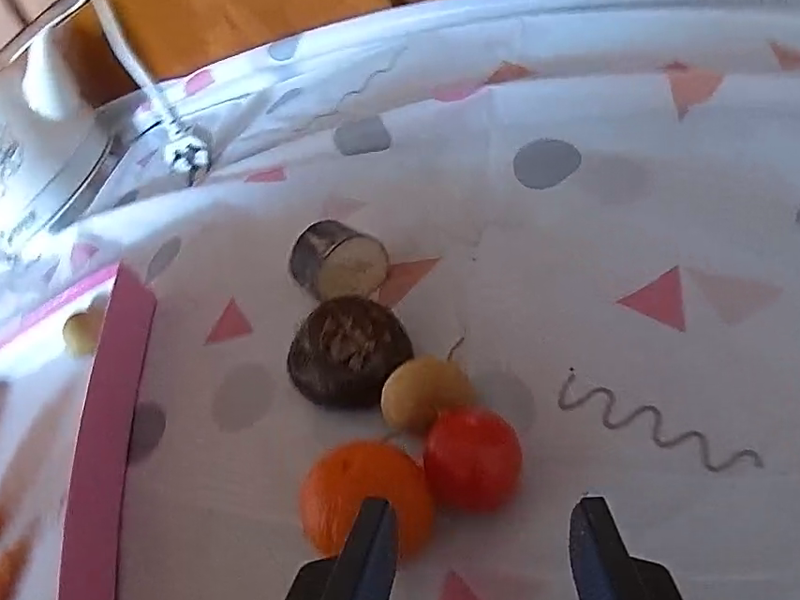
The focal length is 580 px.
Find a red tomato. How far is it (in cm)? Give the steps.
Location: (471, 459)
Opposite edges: (466, 509), (479, 408)
Apparent span = sqrt((479 - 466)^2 + (509 - 408)^2) = 102 px
Actual span ≈ 2.9 cm
Depth = focal length * actual span / apparent span = 580 * 2.9 / 102 = 16.5 cm
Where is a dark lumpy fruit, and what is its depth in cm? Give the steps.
Location: (351, 345)
Opposite edges: (312, 402), (381, 306)
Apparent span = sqrt((381 - 312)^2 + (402 - 306)^2) = 118 px
Actual span ≈ 4.2 cm
Depth = focal length * actual span / apparent span = 580 * 4.2 / 118 = 20.6 cm
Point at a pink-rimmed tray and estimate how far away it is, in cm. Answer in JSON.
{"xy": [34, 422], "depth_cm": 25.0}
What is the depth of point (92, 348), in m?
0.260
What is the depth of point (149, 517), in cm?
19.7
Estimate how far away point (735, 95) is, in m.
0.214
